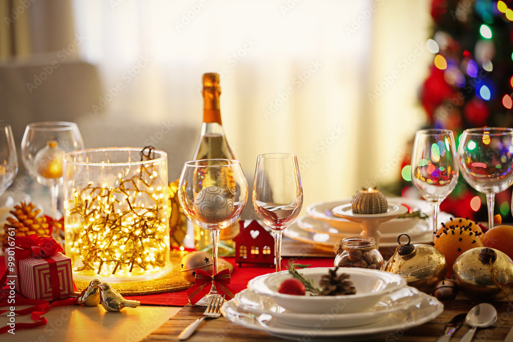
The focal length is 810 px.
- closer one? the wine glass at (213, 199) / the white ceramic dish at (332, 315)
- Of the white ceramic dish at (332, 315) and the wine glass at (213, 199), the one nearer the lens is the white ceramic dish.
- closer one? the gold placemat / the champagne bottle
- Of the champagne bottle and the gold placemat, the one nearer the lens is the gold placemat.
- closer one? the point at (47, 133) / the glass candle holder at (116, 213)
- Of the glass candle holder at (116, 213) and the point at (47, 133), the one nearer the lens is the glass candle holder at (116, 213).
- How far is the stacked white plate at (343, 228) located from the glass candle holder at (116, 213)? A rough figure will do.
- Between the stacked white plate at (343, 228) and the glass candle holder at (116, 213), the distance is 37 centimetres.
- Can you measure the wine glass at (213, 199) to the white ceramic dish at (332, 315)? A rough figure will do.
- The actual distance between the wine glass at (213, 199) and the white ceramic dish at (332, 315) is close to 25 centimetres.
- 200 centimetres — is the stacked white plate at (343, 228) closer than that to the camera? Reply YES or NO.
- YES
